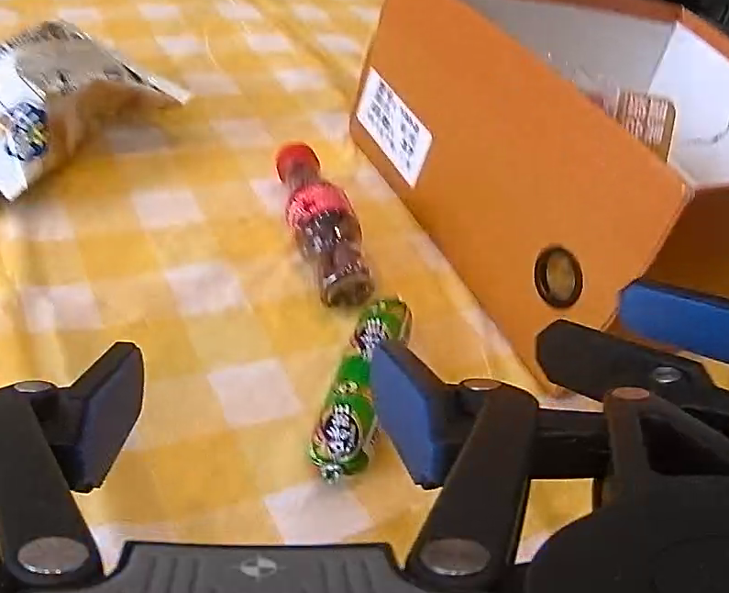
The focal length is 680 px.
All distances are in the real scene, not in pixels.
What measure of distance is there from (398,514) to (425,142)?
0.189 meters

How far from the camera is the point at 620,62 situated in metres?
0.472

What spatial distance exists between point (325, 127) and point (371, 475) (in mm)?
229

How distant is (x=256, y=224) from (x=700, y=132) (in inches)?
14.85

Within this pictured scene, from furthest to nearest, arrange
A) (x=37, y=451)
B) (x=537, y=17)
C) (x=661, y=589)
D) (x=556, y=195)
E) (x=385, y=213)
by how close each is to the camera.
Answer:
(x=537, y=17) > (x=385, y=213) > (x=556, y=195) > (x=37, y=451) > (x=661, y=589)

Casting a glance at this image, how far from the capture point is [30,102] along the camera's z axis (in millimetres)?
262

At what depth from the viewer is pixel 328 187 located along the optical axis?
12.05 inches

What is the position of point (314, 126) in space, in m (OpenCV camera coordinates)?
(-0.028, -0.100, 0.397)

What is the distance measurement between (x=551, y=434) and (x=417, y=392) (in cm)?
2.7

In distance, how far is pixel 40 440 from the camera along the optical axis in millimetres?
83

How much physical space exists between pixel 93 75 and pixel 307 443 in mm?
208

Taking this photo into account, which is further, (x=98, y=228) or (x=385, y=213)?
(x=385, y=213)

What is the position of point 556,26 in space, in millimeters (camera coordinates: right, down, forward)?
(130, -170, 412)

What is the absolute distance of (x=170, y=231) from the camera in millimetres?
296

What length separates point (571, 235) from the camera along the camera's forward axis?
26.9cm

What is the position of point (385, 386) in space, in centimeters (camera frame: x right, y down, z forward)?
(0.4, 1.8, 13.5)

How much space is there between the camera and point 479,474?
0.084 m

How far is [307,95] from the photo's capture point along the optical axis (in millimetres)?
420

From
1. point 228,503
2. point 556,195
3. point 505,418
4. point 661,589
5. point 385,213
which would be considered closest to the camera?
point 661,589

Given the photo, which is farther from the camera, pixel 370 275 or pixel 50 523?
pixel 370 275

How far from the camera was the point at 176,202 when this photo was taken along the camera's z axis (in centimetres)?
31.1

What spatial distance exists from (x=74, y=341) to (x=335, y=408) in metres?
0.099

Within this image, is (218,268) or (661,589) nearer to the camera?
(661,589)
